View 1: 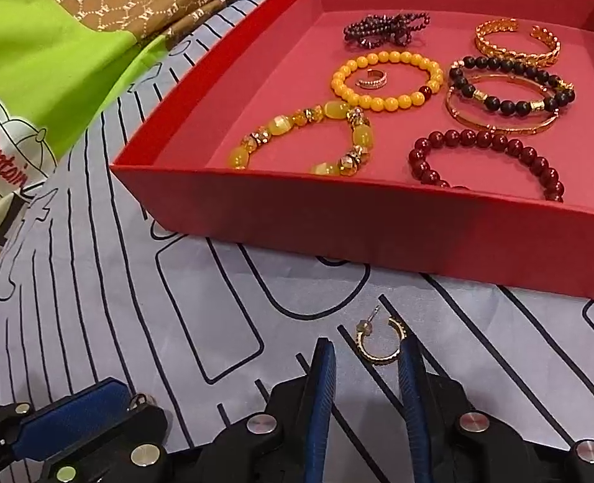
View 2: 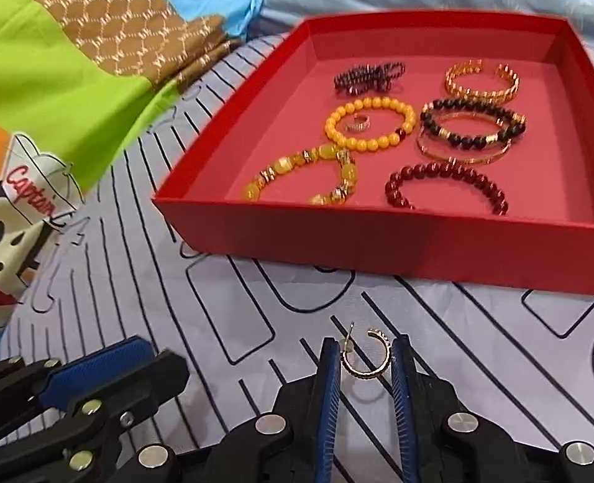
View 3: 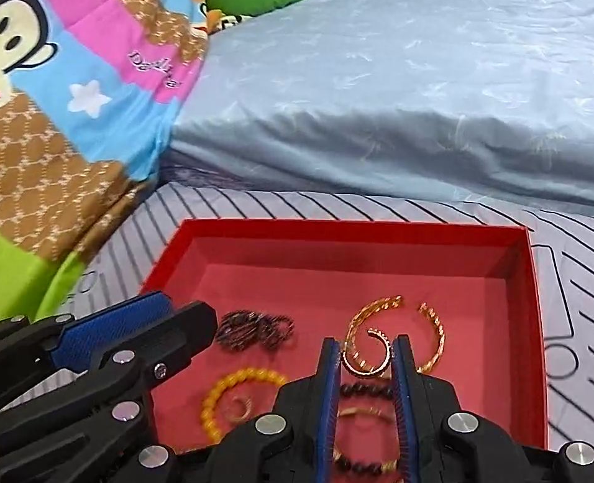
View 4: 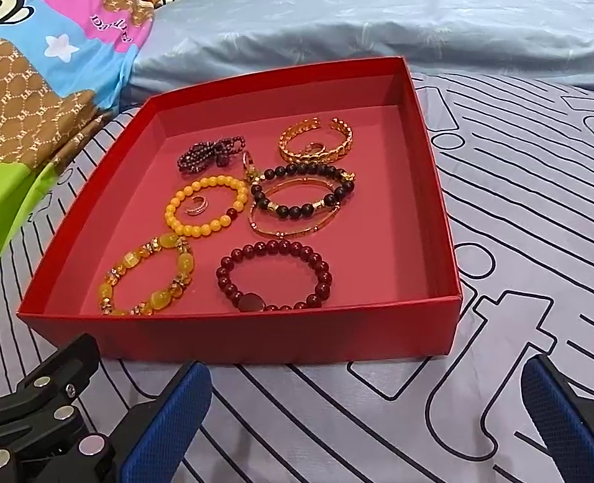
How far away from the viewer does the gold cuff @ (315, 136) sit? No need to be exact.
31 cm.
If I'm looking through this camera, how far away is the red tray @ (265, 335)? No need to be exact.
16 cm.
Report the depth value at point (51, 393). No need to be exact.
10 cm.
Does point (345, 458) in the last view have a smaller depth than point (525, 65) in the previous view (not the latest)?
Yes.
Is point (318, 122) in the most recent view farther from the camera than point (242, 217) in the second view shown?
Yes.
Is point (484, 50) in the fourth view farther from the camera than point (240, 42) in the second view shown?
No.
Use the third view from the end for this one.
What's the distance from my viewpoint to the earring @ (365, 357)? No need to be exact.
16 cm.
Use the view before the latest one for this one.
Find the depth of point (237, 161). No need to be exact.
45 cm.
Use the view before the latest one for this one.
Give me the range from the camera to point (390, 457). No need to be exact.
17 cm.
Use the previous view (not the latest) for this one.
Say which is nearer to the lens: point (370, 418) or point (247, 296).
Point (370, 418).
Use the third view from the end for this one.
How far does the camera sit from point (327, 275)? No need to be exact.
19 cm.
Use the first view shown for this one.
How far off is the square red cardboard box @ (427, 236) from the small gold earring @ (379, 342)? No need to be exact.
4 cm.
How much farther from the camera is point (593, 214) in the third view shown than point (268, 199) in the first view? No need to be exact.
17 cm.
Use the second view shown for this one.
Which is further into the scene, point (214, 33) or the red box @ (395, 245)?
Point (214, 33).
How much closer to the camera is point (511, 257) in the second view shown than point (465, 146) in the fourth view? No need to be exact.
13 cm.
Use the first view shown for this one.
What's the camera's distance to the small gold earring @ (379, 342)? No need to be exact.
13 cm.
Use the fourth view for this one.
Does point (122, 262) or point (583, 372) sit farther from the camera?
Point (122, 262).
